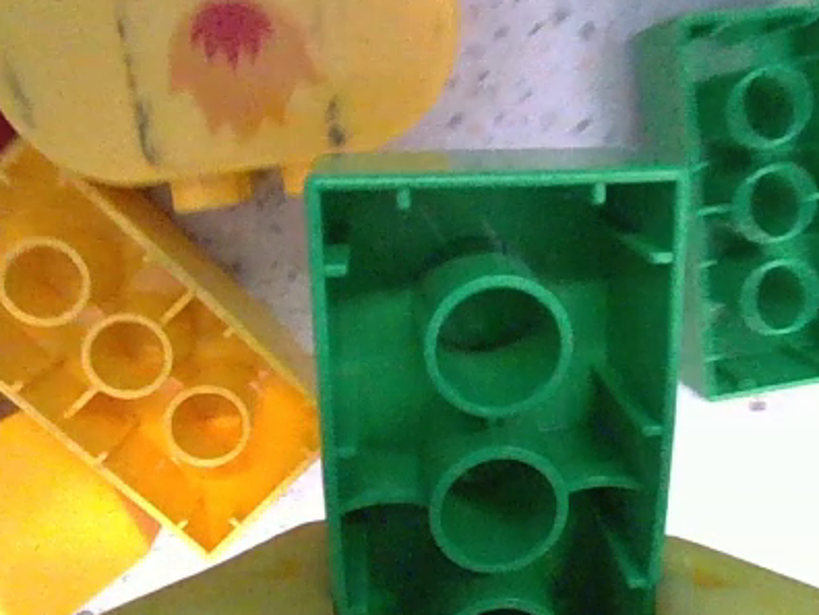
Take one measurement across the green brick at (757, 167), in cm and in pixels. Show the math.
Actual size ≈ 6.3 cm
Opposite edges: (745, 12), (775, 385)
Size in the image = √((775 - 745)² + (385 - 12)²) = 374 px
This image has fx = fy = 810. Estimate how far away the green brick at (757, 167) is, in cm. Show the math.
Depth = focal length × actual size / size in the image = 810 × 6.3 / 374 = 13.6 cm
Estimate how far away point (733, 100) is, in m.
0.130
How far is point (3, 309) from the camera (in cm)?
11.9
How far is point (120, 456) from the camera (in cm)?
12.4
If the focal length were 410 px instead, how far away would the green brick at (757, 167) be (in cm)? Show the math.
Depth = focal length × actual size / size in the image = 410 × 6.3 / 374 = 6.9 cm
